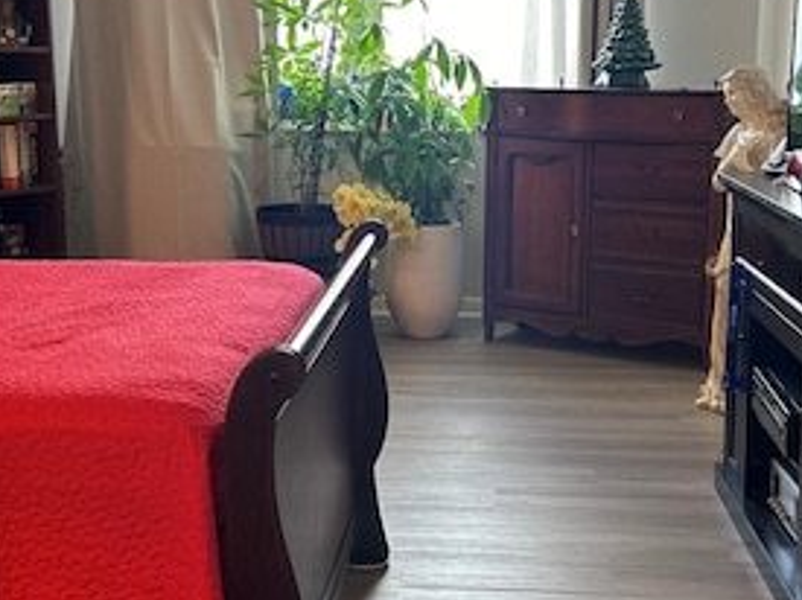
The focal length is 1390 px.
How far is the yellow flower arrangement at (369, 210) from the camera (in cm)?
542.2
